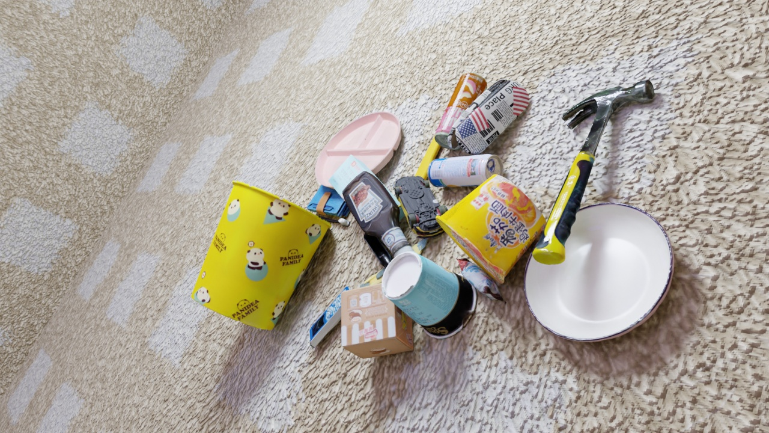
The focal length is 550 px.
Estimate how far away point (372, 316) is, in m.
0.85
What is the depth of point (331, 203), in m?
1.23
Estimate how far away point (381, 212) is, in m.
0.98
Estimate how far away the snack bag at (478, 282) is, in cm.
82.9
